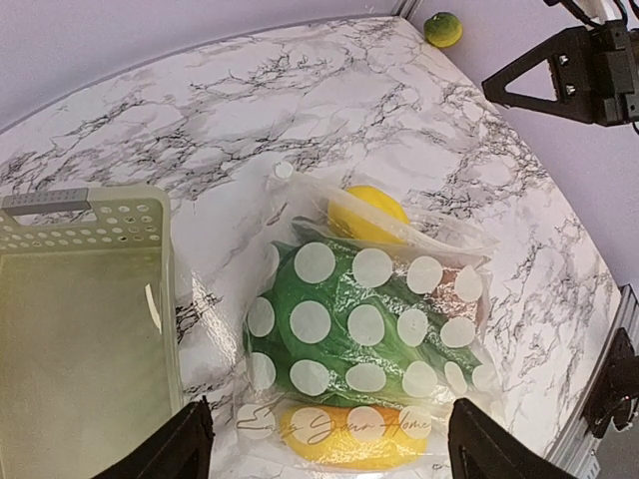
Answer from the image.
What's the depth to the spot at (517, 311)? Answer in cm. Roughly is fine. ~36 centimeters
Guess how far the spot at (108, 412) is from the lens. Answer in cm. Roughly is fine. ~21 centimeters
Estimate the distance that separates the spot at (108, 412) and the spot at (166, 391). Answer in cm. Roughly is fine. ~6 centimeters
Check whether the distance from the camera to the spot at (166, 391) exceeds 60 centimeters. Nope
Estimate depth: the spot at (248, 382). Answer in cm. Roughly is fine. ~26 centimeters
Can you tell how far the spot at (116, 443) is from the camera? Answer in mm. ~205 millimeters
